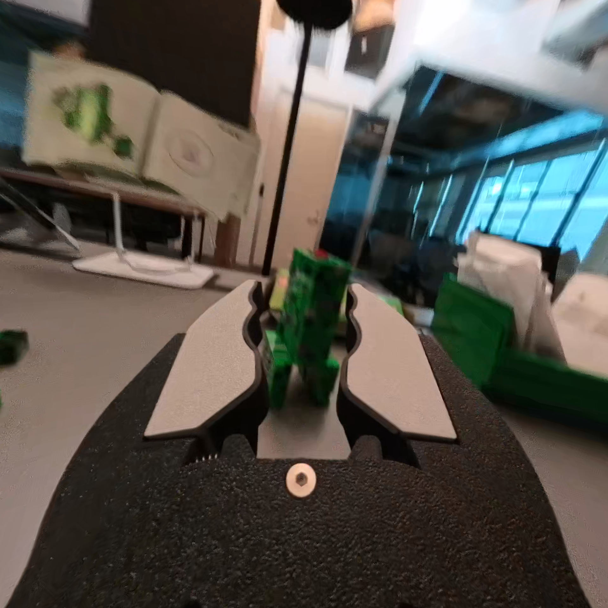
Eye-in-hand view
What is the depth value of point (184, 238)?
A) 442 cm B) 655 cm C) 201 cm D) 298 cm
C

delta depth point (503, 93) vs point (185, 599)?
A) 155 cm B) 632 cm C) 312 cm
C

Out of point (394, 187) and point (28, 213), which is closer in?
A) point (28, 213) B) point (394, 187)
A

From point (28, 213), how far is point (394, 187)?
A) 823 cm B) 456 cm
B

Is point (495, 306) less than 20 cm from the camera?
A) No B) Yes
A

What depth would a depth sensor at the camera report for point (412, 247)?
A) 362 cm B) 207 cm C) 634 cm D) 118 cm
A

What is the Euclidean distance between point (495, 306) and point (184, 238)?
A) 61 cm B) 140 cm C) 92 cm D) 212 cm
D

